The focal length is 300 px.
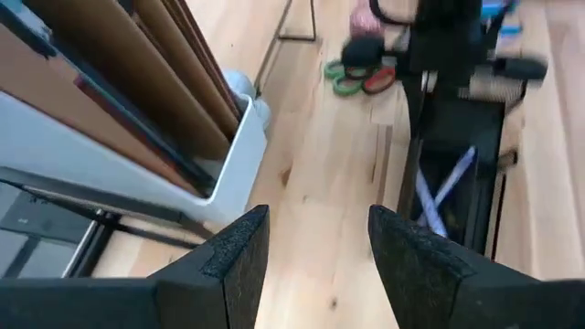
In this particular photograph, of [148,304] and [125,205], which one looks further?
[125,205]

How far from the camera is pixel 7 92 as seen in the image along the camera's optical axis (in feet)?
0.412

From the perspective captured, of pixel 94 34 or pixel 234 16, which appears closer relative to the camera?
pixel 94 34

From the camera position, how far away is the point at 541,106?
16.55 inches

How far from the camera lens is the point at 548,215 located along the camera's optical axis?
0.354 m

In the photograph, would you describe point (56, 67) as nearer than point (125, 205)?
Yes

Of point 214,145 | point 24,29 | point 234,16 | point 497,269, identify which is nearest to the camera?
point 497,269

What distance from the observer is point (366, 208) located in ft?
1.272

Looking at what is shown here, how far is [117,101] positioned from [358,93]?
15.43 inches

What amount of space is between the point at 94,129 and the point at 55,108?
17 mm

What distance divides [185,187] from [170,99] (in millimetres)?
61

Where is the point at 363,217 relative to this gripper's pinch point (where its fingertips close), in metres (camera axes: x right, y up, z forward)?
(0.078, -0.045, 0.273)

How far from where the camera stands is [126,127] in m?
0.142

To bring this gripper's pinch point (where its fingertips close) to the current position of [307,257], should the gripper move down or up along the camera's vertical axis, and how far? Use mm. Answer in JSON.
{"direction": "down", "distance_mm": 93}

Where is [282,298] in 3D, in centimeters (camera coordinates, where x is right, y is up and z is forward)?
(-1.4, -15.6, 35.1)

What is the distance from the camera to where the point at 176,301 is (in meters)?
0.039

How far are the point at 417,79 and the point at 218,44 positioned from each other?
22.6 centimetres

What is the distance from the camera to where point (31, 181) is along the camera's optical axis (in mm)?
266

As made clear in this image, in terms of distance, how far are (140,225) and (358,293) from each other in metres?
0.311

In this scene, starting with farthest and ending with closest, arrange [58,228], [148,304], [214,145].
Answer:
[58,228] → [214,145] → [148,304]

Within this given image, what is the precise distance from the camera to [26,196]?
653 millimetres

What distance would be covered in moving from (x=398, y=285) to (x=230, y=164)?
0.494 feet

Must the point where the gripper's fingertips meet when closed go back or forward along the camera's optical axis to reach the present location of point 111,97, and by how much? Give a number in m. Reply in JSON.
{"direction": "forward", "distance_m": 0.024}

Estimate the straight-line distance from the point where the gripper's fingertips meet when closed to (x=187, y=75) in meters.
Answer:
0.114

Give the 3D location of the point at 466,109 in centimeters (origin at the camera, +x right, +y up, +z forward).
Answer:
(20.1, 6.8, 34.3)

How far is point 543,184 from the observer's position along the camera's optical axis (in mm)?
372

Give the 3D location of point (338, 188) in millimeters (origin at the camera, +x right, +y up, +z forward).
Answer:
(60, -29, 405)
